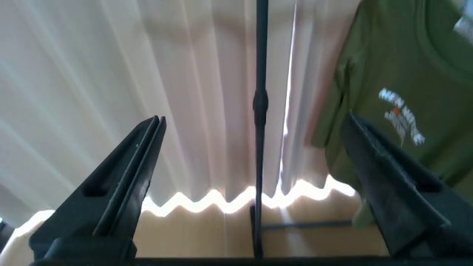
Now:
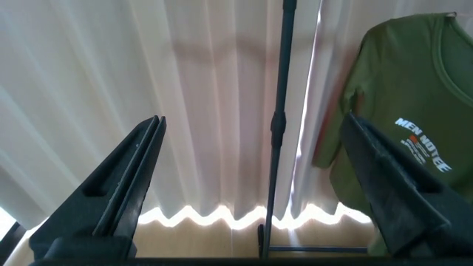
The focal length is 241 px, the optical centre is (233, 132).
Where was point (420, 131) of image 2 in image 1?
[402, 101]
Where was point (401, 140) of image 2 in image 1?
[385, 112]
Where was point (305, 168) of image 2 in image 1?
[293, 145]
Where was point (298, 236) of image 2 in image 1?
[290, 214]
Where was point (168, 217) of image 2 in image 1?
[160, 205]
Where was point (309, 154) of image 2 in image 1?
[296, 132]
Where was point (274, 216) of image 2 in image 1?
[265, 195]
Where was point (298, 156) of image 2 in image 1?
[285, 134]
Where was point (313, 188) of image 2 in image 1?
[302, 165]
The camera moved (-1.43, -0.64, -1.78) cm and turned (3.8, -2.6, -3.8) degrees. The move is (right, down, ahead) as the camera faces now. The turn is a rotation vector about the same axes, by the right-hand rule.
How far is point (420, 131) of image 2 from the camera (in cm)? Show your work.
Match in image 1: (402, 101)
Lens distortion: small
Corrected for the turn = (402, 101) rotated by (-3.8, 2.6, 3.8) degrees = (419, 128)
Parallax in y = 128 − 131 = -3 px, too small to triangulate
Depth ≈ 50.7 cm
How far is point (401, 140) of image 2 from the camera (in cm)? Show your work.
Match in image 1: (385, 112)
Lens distortion: small
Corrected for the turn = (385, 112) rotated by (-3.8, 2.6, 3.8) degrees = (401, 138)
Parallax in y = 138 − 140 = -2 px, too small to triangulate
Depth ≈ 55.5 cm
